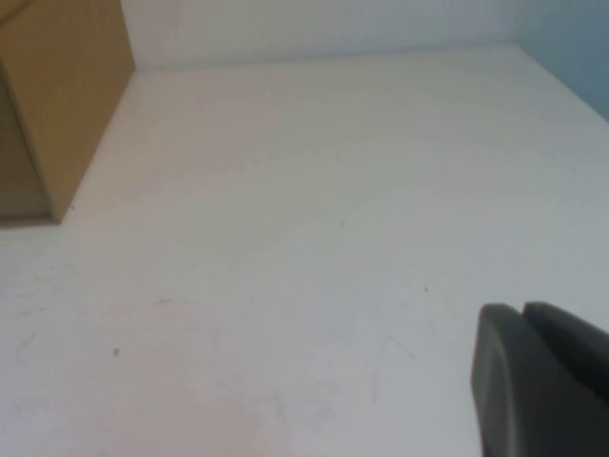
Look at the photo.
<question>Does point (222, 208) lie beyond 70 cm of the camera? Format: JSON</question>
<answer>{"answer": false}</answer>
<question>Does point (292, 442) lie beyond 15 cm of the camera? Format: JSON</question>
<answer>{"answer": true}</answer>
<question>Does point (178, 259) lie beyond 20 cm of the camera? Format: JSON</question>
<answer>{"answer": true}</answer>
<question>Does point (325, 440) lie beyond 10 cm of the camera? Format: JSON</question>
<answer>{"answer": true}</answer>
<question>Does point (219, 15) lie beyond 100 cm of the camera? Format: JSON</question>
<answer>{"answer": false}</answer>
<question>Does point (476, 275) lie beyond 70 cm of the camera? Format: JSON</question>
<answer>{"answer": false}</answer>
